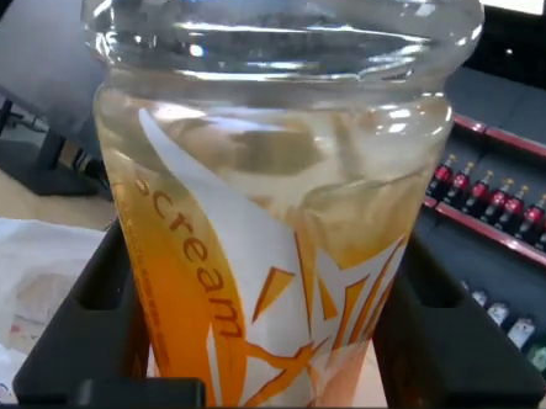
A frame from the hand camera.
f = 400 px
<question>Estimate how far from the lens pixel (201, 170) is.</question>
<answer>6.2 cm</answer>
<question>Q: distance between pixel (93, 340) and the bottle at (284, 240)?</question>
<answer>3.9 cm</answer>
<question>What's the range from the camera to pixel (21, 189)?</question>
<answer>71.2 cm</answer>
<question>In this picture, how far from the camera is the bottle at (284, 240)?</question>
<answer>6.6 cm</answer>
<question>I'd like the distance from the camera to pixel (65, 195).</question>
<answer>76.8 cm</answer>
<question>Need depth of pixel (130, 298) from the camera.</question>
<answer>8.1 cm</answer>
